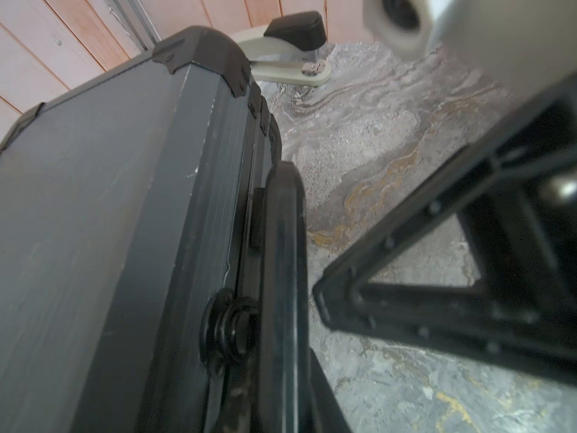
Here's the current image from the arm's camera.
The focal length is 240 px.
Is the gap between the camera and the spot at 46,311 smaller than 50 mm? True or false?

false

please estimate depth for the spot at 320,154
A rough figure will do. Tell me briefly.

The spot at 320,154 has a depth from the camera of 247 mm.

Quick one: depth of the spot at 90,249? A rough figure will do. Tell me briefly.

In this image, the depth of the spot at 90,249 is roughly 89 mm.

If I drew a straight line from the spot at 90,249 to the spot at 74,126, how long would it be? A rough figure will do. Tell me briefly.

The Euclidean distance from the spot at 90,249 to the spot at 74,126 measures 112 mm.

